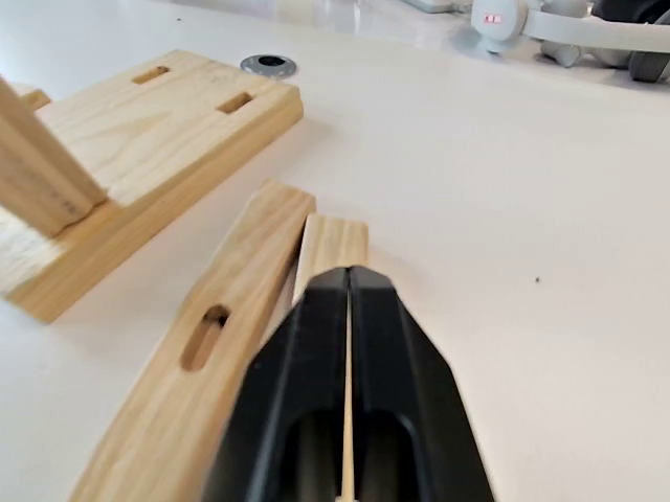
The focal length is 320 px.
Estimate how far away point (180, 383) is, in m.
0.120
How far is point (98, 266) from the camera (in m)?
0.163
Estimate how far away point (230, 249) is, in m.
0.160
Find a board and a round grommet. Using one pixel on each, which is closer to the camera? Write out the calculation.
Board: at (161, 131), depth ≈ 21.1 cm
Round grommet: at (268, 65), depth ≈ 32.7 cm
Comparison: 21.1 < 32.7
Answer: board
